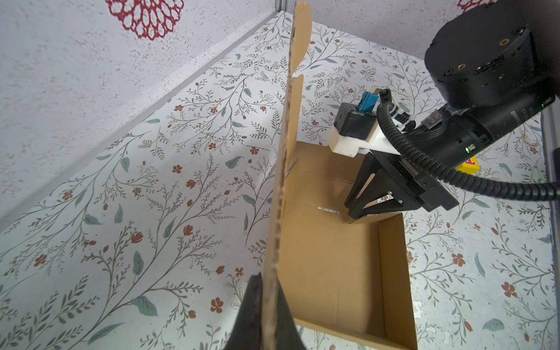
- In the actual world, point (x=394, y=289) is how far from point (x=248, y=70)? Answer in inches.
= 18.7
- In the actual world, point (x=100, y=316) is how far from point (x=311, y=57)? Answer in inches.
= 24.0
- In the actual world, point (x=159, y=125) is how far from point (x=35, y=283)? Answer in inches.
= 10.8
